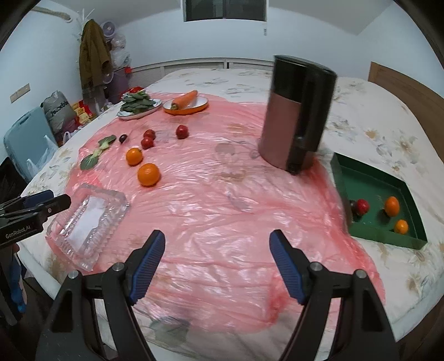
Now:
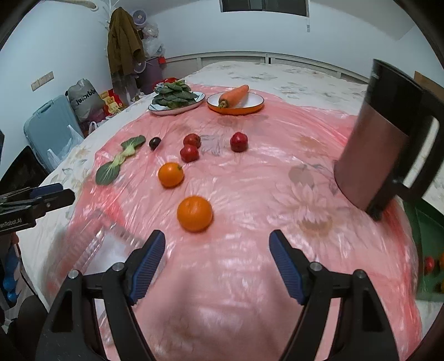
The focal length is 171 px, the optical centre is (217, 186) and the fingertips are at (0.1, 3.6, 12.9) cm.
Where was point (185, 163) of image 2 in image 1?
[144, 150]
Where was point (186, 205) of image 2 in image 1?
[142, 168]
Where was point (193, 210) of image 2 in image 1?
[146, 170]
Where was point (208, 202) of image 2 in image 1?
[157, 167]
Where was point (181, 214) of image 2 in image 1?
[139, 174]
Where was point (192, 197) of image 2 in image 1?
[146, 164]
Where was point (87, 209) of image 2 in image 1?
[75, 186]
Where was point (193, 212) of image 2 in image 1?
[146, 172]
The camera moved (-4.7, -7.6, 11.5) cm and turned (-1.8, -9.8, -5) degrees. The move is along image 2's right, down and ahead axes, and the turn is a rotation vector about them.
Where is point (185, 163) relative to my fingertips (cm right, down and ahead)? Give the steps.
In image 1: (144, 150)
Lens distortion: too large to triangulate
Depth by eye ≈ 30.5 cm
Right of the camera = (x - centre x) * depth / focal length = (185 - 217) * 30.5 / 171 = -5.7 cm
Down from the camera = (y - centre y) * depth / focal length = (163 - 186) * 30.5 / 171 = -4.1 cm
Offset = (right, down, depth) - fingertips = (-5.7, -4.1, 30.5) - (0.1, 3.6, 12.9) = (-5.8, -7.7, 17.6) cm
Between the fingers? no
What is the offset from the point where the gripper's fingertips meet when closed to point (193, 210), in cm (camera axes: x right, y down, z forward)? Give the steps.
In image 1: (146, 170)
Lens distortion: small
With the camera's turn undone = (146, 170) rotated by (1.8, 9.8, 5) degrees = (180, 161)
Shift in y = 161 - 210 = -49 px
Pixels from centre = 161 - 186 = -25 px
Depth = (focal length * move down - pixels from centre * move ahead) / shift = (171 * (-7.6) - (-25) * 11.5) / (-49) = (-1299.6 - (-287.5)) / (-49) = -1012.1 / (-49) = 20.7 cm
Right of the camera = (x - centre x) * depth / focal length = (193 - 217) * 20.7 / 171 = -2.9 cm
Down from the camera = (y - centre y) * depth / focal length = (210 - 186) * 20.7 / 171 = 2.9 cm
Offset = (right, down, depth) - fingertips = (-2.9, 2.9, 20.7) - (0.1, 3.6, 12.9) = (-3.0, -0.7, 7.8) cm
Between the fingers? no
